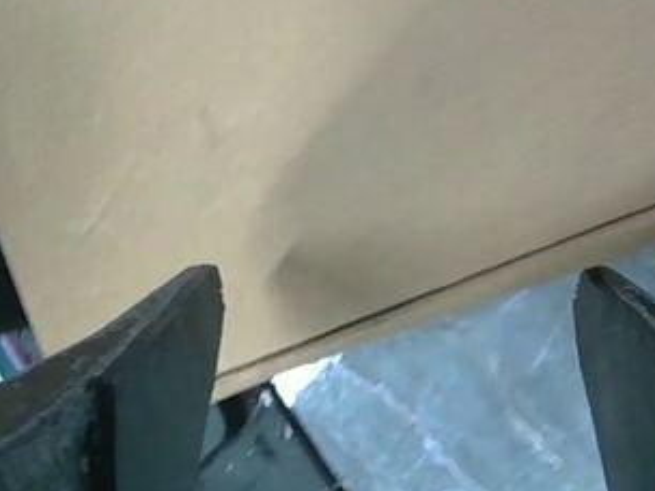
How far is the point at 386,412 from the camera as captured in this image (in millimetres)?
236

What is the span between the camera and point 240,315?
177mm

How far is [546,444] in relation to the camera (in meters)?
0.208

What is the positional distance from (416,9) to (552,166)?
35mm

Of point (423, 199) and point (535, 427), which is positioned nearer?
point (423, 199)

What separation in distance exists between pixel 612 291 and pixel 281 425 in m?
0.152

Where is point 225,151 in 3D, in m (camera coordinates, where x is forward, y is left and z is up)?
(0.169, 0.020, 0.019)

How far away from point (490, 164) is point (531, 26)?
25 mm

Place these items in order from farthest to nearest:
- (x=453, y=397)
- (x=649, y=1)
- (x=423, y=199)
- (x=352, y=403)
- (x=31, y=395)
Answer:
(x=352, y=403) > (x=453, y=397) > (x=423, y=199) > (x=649, y=1) > (x=31, y=395)

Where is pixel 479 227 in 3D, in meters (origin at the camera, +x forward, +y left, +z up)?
(0.147, -0.027, 0.003)

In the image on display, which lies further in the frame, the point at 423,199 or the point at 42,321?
the point at 42,321

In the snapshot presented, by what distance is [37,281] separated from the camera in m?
0.217

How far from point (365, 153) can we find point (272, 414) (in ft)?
0.426

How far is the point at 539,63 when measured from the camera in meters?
0.133

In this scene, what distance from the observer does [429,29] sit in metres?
0.140

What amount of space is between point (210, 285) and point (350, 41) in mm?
49

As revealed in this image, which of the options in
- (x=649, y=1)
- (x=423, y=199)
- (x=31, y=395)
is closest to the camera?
(x=31, y=395)

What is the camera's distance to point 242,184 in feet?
0.553

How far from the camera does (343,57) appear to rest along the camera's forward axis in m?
0.149

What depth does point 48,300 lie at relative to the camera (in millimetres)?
217

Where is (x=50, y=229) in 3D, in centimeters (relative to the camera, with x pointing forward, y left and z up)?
(20.9, 6.6, 0.4)

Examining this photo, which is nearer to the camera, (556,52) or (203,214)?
(556,52)

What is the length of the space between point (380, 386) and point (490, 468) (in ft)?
0.121
